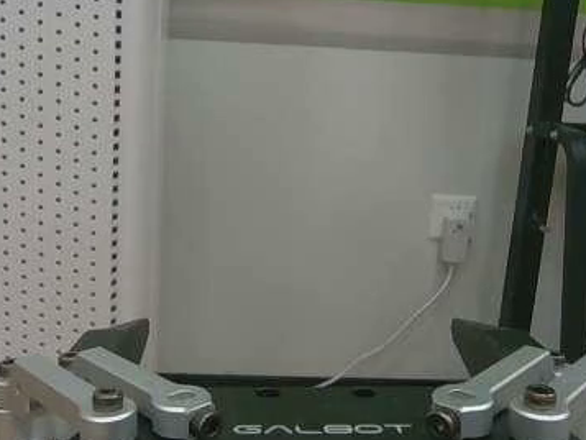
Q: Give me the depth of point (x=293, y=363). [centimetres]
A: 126.9 cm
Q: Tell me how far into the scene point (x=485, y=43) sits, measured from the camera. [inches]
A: 45.2 in
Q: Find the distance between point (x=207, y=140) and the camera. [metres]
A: 1.144 m
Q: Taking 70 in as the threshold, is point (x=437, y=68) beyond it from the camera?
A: no
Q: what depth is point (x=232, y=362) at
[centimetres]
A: 125.7 cm
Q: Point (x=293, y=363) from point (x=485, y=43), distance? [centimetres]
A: 69.4 cm
